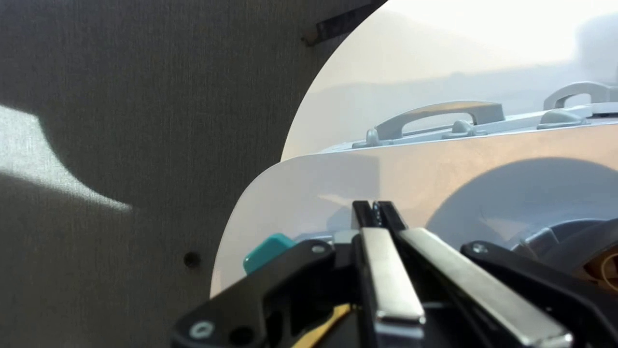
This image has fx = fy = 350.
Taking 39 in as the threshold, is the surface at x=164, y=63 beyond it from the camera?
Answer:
yes
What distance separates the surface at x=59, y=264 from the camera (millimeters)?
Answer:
1595 mm
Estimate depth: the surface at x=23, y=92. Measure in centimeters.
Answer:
151.9 cm
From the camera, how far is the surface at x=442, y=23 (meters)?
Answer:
0.649 m
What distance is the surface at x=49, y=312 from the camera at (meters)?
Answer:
1.629 m
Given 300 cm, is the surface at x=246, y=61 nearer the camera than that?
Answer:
yes
